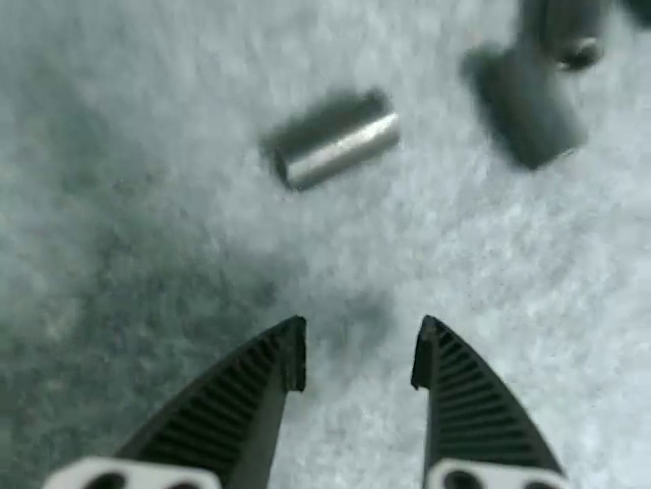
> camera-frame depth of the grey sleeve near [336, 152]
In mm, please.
127mm
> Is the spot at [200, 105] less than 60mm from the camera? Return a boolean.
False
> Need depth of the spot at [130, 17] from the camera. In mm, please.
142mm
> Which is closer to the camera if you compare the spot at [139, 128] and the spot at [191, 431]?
The spot at [191, 431]
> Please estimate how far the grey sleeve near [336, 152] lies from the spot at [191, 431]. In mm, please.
78mm
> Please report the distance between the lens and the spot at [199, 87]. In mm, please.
141mm
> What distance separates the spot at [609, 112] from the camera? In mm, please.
143mm
